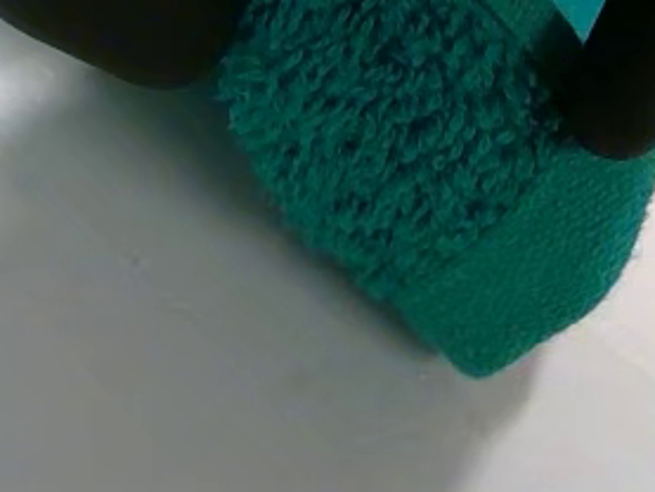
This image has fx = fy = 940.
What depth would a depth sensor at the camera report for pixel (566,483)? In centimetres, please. It's roughly 14.4 cm from the lens.
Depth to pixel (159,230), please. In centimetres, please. About 14.1 cm.
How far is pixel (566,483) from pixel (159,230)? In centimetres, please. My estimate is 7.1 cm.
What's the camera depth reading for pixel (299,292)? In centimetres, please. The depth is 14.4 cm.
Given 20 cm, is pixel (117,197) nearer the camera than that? Yes.
